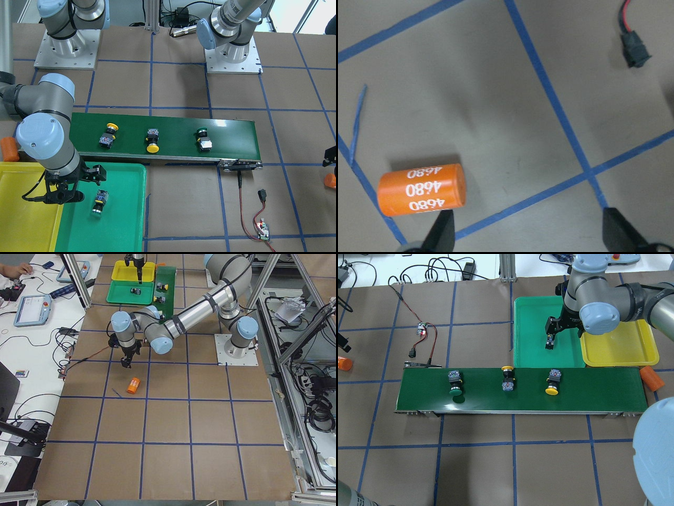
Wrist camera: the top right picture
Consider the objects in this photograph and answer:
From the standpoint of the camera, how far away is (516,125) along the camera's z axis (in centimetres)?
28.0

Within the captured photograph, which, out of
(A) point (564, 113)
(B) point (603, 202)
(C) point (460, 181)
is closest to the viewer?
(C) point (460, 181)

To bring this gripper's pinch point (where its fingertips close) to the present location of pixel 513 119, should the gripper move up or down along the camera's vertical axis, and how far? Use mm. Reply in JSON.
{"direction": "up", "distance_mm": 65}

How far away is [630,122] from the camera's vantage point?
0.936ft

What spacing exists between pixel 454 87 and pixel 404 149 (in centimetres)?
9.3

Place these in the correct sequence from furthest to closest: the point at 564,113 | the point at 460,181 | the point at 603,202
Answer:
1. the point at 603,202
2. the point at 564,113
3. the point at 460,181

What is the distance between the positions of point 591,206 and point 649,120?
0.408 ft

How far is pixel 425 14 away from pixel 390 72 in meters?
0.072

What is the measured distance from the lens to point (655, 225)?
0.308 metres

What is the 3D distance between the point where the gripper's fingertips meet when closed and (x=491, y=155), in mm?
130

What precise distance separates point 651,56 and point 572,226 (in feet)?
0.725

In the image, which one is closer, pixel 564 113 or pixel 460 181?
pixel 460 181

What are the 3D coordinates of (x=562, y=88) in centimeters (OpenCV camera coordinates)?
(6.3, -4.4, 27.5)

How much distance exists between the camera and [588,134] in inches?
11.23

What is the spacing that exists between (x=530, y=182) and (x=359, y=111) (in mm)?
209

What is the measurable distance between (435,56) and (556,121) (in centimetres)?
15.2

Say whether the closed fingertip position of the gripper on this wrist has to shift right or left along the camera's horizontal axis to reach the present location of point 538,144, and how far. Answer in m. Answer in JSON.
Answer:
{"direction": "right", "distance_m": 0.024}

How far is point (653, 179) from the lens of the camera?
0.298m

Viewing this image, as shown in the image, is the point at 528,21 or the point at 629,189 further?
the point at 629,189

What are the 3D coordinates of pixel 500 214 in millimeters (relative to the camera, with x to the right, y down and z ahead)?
(-8, 106, 296)

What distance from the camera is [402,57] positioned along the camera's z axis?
10.30 inches

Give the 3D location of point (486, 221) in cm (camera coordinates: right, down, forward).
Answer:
(-2.5, 11.5, 29.7)

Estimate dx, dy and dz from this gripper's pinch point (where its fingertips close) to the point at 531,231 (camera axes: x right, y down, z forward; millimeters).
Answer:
(17, 73, 142)

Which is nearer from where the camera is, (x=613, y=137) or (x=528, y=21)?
(x=528, y=21)

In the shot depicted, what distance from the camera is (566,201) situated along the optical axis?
0.297 meters

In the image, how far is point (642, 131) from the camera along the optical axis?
28.8cm

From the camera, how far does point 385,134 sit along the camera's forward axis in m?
0.274
